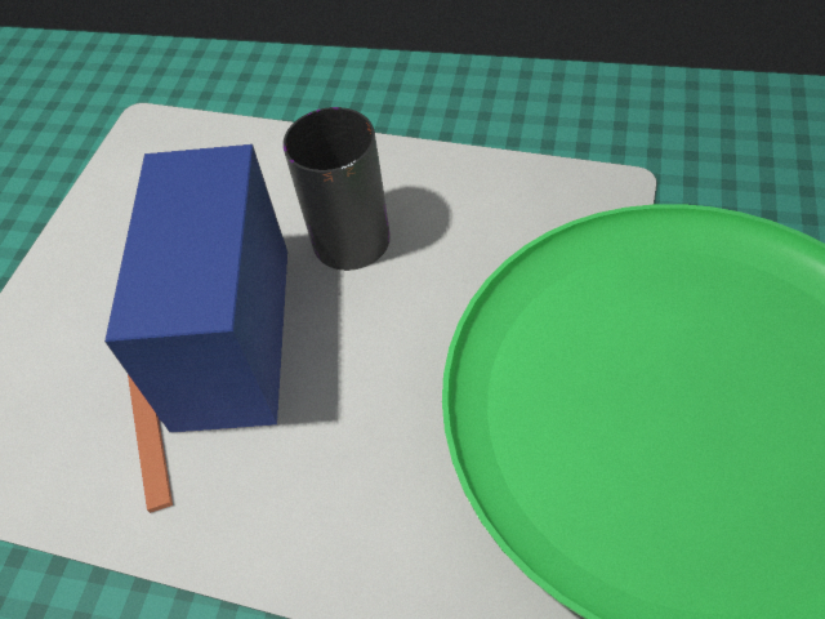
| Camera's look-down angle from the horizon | 54° |
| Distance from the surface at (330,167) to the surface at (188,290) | 156mm |
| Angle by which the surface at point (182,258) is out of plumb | 90° |
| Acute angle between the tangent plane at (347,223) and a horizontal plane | 89° |
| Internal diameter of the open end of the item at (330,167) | 51mm |
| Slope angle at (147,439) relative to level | 0° |
